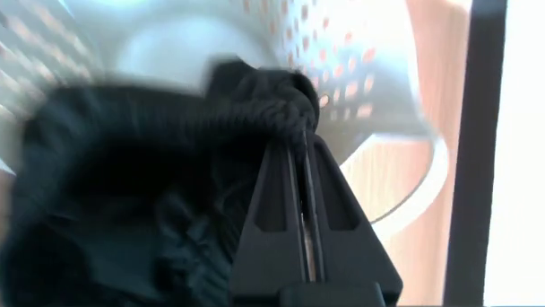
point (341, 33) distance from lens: 0.385 m.
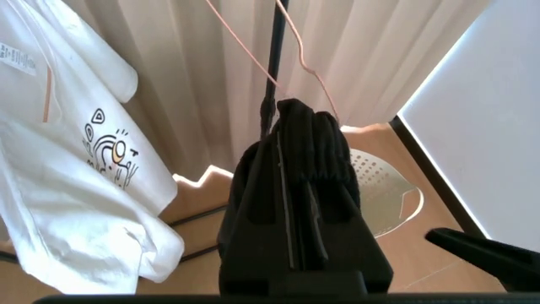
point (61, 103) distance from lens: 0.427 m.
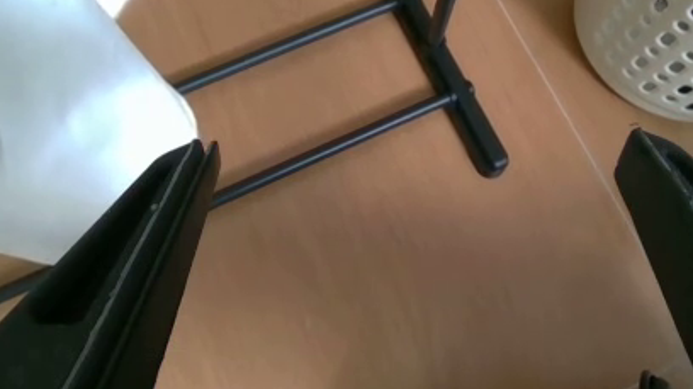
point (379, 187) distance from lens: 0.747 m.
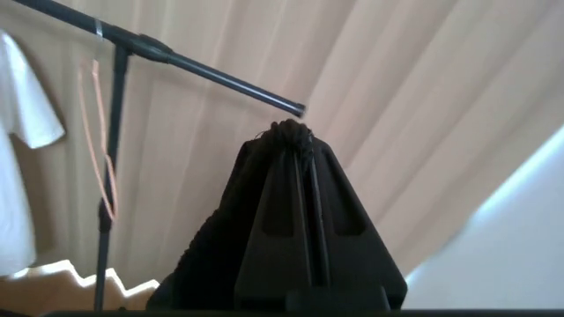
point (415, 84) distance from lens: 0.687 m.
